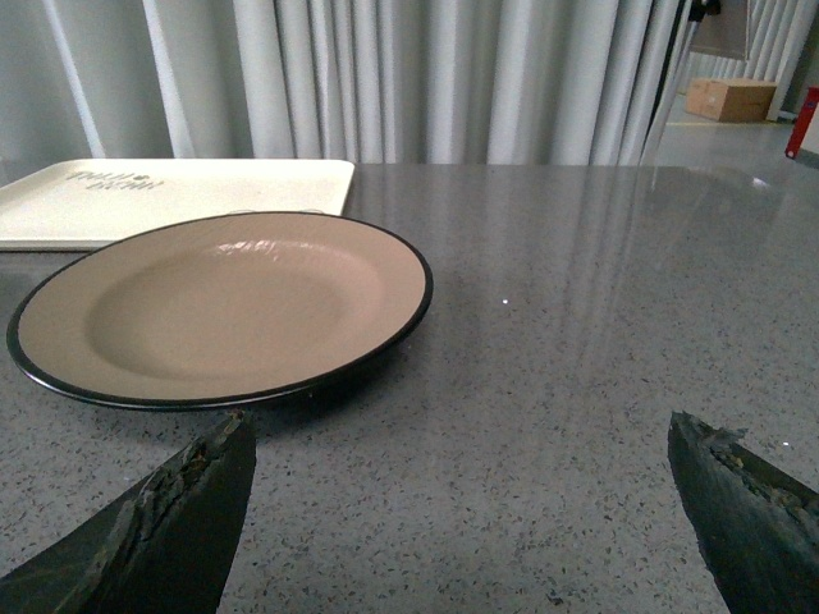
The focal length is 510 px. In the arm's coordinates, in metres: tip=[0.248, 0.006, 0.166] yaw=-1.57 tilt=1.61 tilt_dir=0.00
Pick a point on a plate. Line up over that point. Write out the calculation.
Plate: pixel (243, 307)
Where the gripper would land: below the picture
Gap right in the picture ≈ -0.116 m
Gap up in the picture ≈ 0.211 m
Picture right, in the arm's axes = (cos(yaw), sin(yaw)) = (cos(-1.57), sin(-1.57)) = (0.001, -1.000)
Picture up, in the arm's axes = (-sin(yaw), cos(yaw)) = (1.000, 0.001)
Move = gap right * picture right + gap up * picture up = -0.116 * (0.001, -1.000) + 0.211 * (1.000, 0.001) = (0.211, 0.116) m
New position = tip + move = (0.248, 0.006) + (0.211, 0.116) = (0.459, 0.122) m
Distance to move = sqrt(0.211^2 + 0.116^2) = 0.241 m
Lined up to begin with (within 0.02 m)? 0.241 >= 0.02, so no
